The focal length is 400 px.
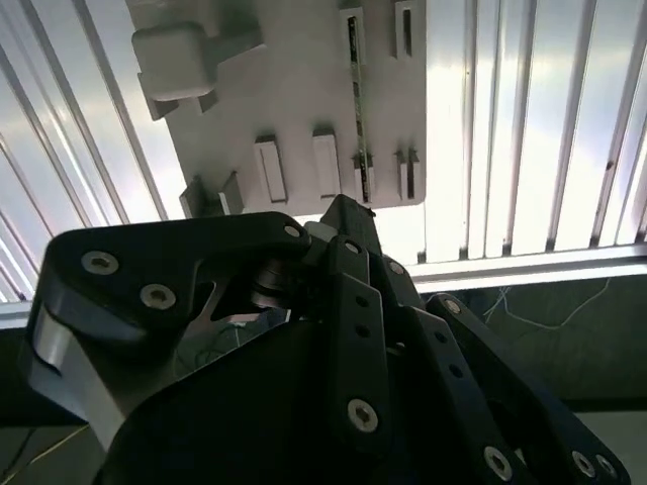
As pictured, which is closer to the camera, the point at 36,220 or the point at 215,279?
the point at 215,279

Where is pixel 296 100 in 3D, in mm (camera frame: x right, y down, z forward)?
(-20, -107, 309)

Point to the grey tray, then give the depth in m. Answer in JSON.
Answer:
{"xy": [293, 91], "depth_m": 0.305}

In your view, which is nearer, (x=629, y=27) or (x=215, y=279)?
(x=215, y=279)

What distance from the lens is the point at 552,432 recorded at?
0.279ft

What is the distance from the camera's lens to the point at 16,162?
1.163ft

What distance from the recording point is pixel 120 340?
0.069 metres

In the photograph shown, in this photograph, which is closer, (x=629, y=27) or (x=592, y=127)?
(x=629, y=27)

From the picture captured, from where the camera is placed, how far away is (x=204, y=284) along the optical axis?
97 mm

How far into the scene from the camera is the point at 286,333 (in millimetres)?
85

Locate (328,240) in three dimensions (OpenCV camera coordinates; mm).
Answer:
(2, 0, 130)

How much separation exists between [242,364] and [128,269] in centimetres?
2.8

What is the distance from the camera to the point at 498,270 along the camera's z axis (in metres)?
0.390

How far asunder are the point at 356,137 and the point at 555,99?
15.6cm

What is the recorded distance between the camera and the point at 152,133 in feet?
1.100

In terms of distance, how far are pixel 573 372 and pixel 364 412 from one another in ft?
6.178

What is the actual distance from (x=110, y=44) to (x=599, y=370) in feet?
6.265

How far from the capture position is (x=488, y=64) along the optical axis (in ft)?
0.969
